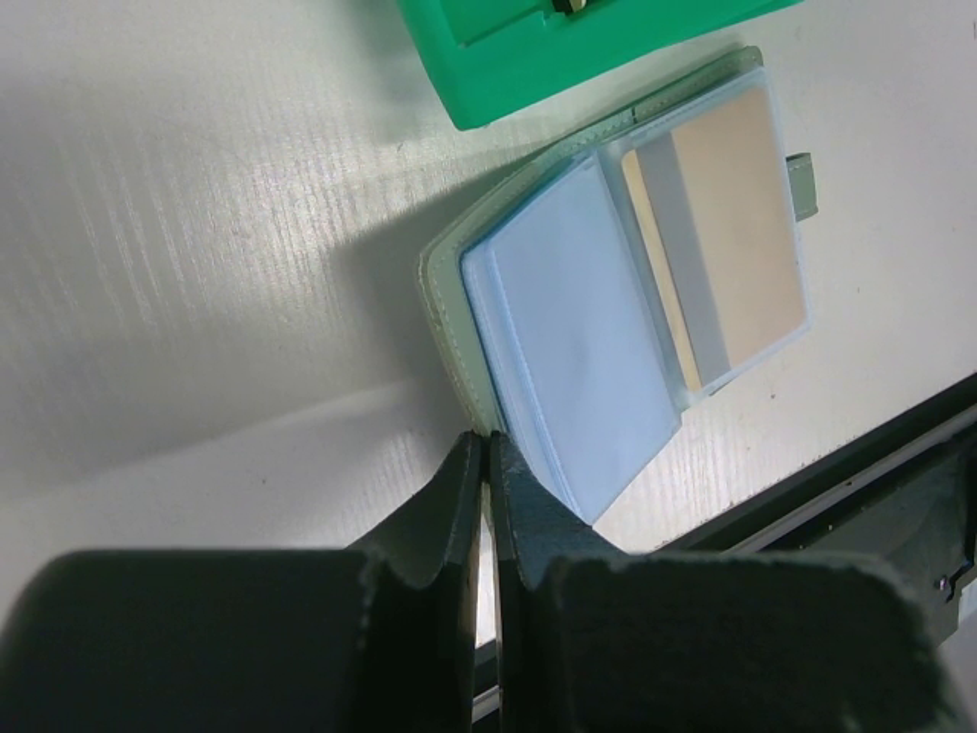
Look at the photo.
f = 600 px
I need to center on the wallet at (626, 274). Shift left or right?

Right

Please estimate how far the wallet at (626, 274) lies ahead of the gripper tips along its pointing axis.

Approximately 5.3 cm

